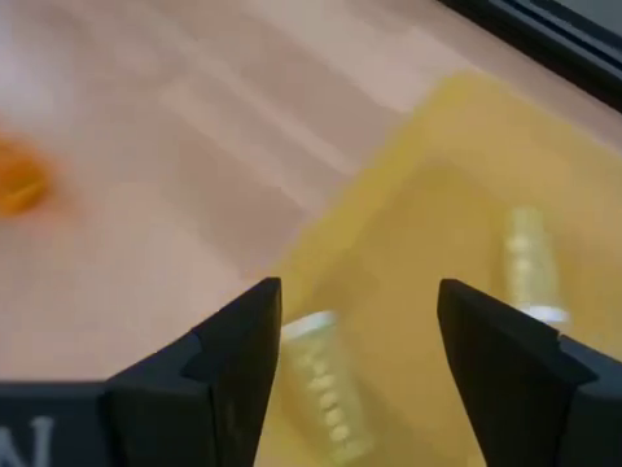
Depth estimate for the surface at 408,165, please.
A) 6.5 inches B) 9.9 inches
B)
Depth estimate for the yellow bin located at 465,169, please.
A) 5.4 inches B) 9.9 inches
B)
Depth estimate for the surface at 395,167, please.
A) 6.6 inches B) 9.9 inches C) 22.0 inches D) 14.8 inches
B)
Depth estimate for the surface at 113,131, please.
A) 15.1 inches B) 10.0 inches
B)
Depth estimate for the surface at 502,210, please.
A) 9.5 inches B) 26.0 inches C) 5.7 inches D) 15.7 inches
A)
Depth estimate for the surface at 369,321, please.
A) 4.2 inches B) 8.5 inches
B)
